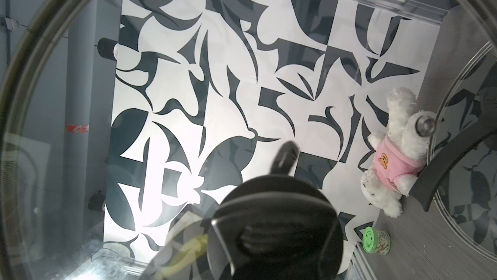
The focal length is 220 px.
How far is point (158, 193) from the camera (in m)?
0.768
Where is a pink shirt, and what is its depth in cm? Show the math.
Pixel: (392, 165)
Opposite edges: (383, 184), (402, 153)
Span in the image = √((402 − 383)² + (184 − 153)²) = 36 px
True span ≈ 8.9 cm
Depth = focal length × true span ÷ span in the image = 220 × 8.9 ÷ 36 = 54.4 cm
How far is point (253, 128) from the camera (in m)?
0.729
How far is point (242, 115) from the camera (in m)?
0.723
